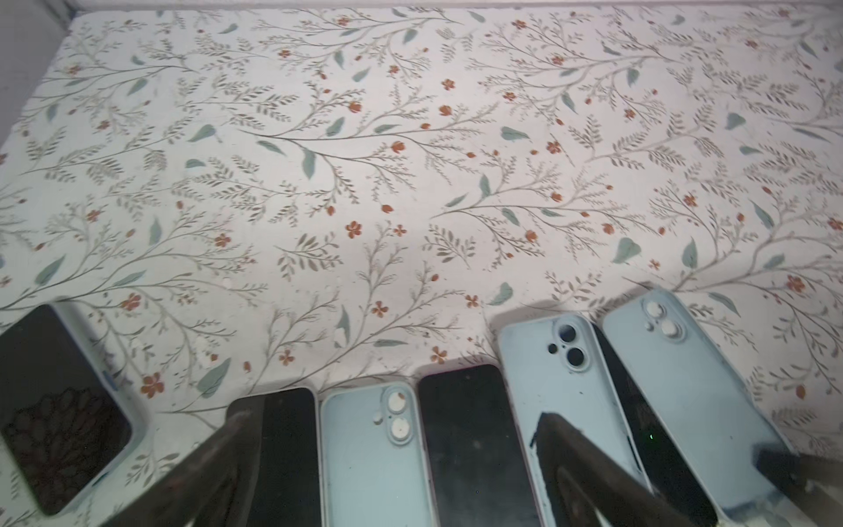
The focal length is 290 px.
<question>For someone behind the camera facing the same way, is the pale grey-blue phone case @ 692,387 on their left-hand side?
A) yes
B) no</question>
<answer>B)</answer>
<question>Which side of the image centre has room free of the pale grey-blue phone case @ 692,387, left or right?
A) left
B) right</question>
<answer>A)</answer>
